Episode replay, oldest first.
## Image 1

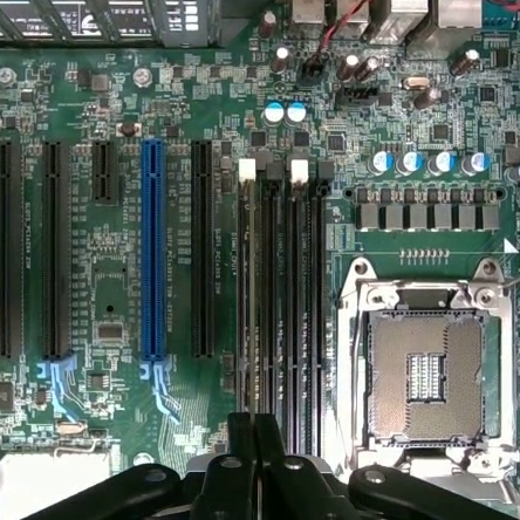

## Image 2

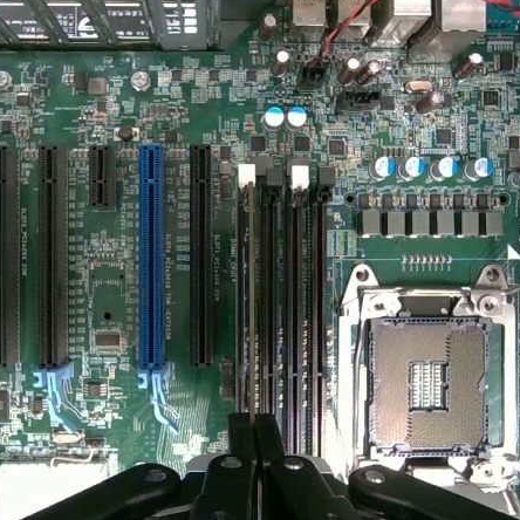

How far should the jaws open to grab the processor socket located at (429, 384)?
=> 48 mm.
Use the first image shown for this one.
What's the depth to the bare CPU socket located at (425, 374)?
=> 198 mm.
